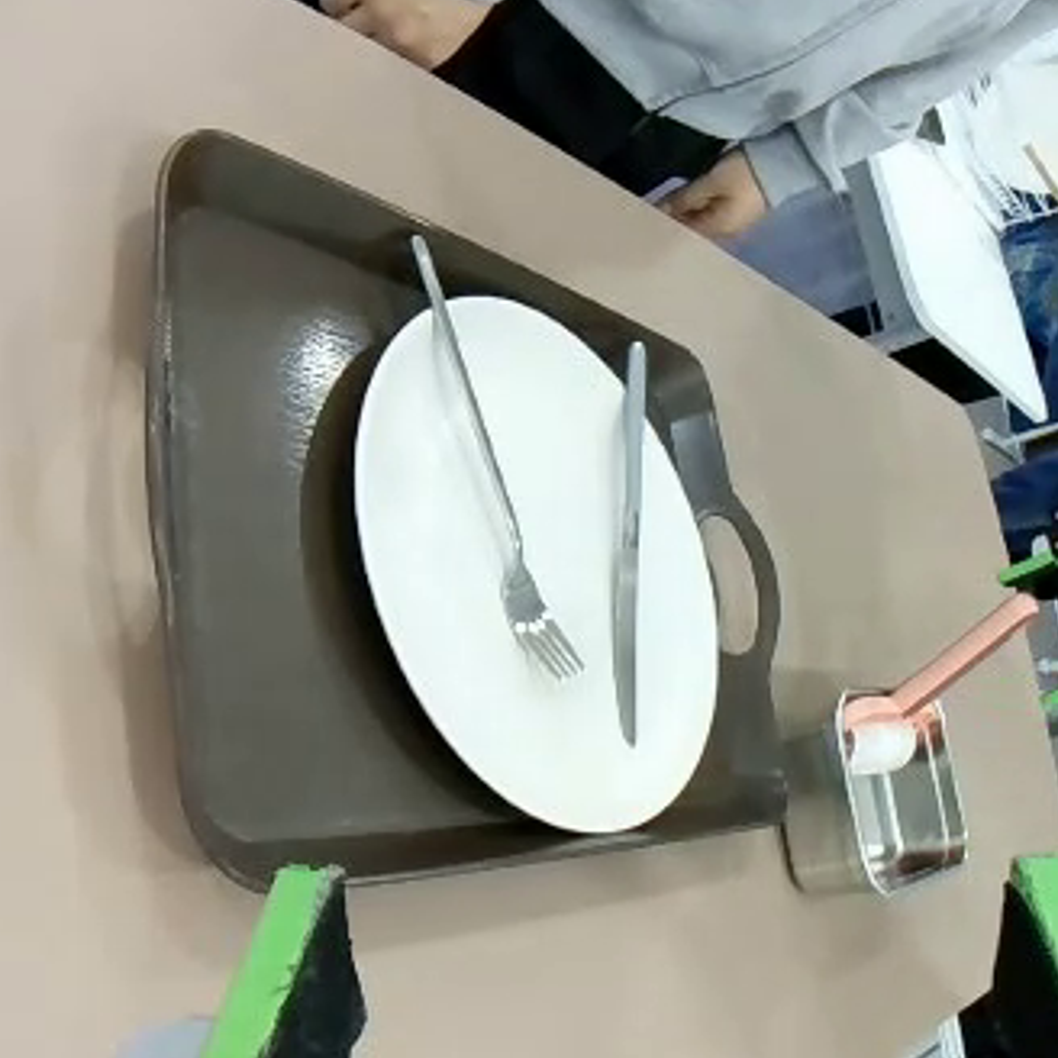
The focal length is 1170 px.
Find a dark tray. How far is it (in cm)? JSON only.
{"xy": [311, 749], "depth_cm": 41.1}
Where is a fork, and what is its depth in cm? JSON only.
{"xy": [540, 637], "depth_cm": 52.0}
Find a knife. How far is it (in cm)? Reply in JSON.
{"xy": [640, 356], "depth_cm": 62.8}
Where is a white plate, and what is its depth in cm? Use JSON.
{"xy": [540, 740], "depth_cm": 50.5}
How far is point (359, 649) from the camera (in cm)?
44.4
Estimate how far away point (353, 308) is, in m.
0.490
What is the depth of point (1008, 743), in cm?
110.1
